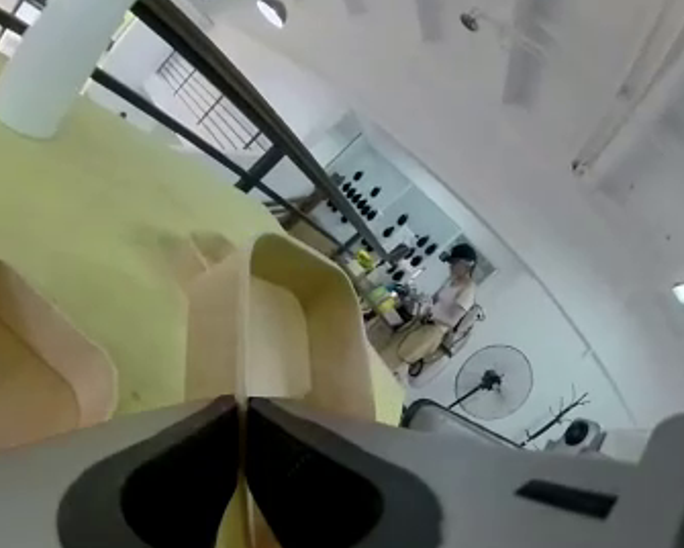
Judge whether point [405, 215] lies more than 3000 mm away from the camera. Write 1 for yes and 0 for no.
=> 1
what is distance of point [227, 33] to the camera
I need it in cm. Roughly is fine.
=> 472 cm
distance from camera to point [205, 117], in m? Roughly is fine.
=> 4.77 m
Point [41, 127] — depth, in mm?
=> 212 mm
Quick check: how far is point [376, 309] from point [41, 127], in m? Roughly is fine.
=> 2.21 m
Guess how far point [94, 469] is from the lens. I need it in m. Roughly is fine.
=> 0.05 m
